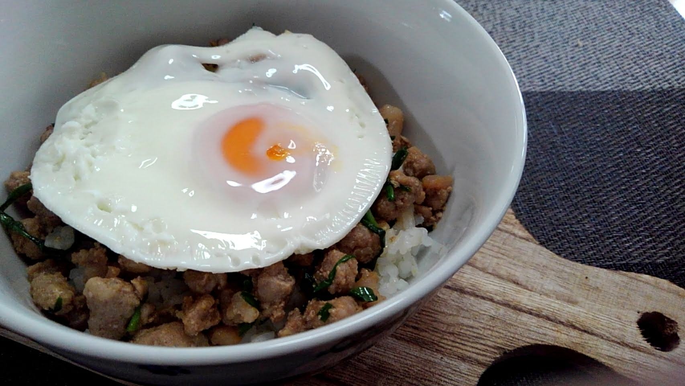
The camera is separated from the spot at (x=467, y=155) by 211 mm.
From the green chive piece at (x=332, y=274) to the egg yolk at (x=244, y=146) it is 47 mm.
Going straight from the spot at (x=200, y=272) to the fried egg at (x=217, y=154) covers 36 mm.
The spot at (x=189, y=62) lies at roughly 223 mm from the camera.
